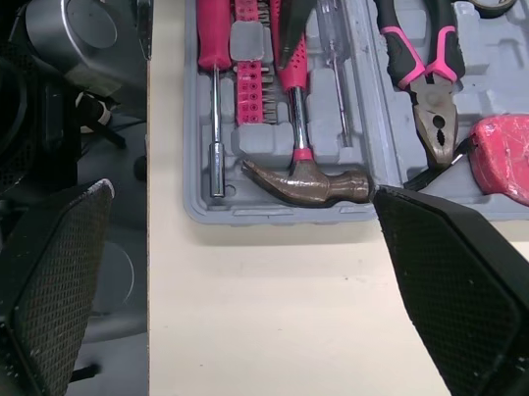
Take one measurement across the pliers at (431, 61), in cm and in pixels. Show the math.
True size ≈ 4.9 cm
Opposite edges: (388, 71), (461, 55)
Size in pixels = √((461 - 388)² + (71 - 55)²) = 75 px
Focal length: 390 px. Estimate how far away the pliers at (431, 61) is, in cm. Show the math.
Distance = focal length × true size / size in pixels = 390 × 4.9 / 75 = 25.5 cm
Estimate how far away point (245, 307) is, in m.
0.219
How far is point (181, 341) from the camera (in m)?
0.215
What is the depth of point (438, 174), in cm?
22.7
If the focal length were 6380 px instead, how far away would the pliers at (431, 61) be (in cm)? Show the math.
Distance = focal length × true size / size in pixels = 6380 × 4.9 / 75 = 416.8 cm
